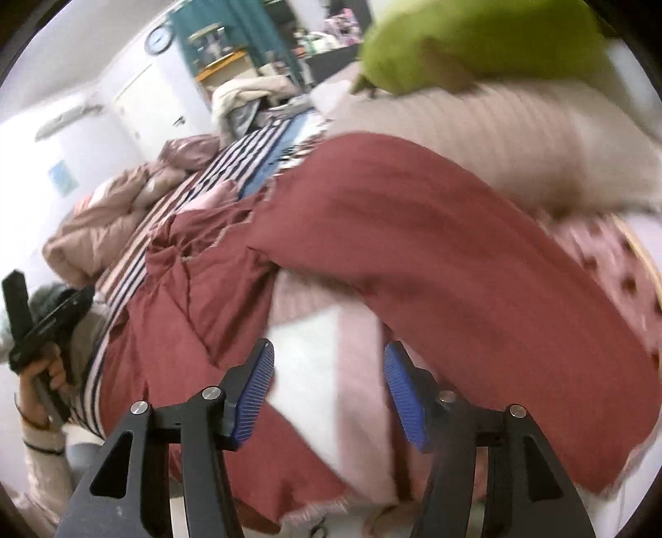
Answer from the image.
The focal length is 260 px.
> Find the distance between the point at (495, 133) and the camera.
13.0 cm.
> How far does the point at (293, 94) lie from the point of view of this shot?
157.1 cm.
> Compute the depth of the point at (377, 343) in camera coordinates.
16.0 cm.
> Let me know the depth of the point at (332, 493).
11.7 cm.
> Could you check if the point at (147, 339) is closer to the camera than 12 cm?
No.
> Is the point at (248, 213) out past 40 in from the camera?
No.
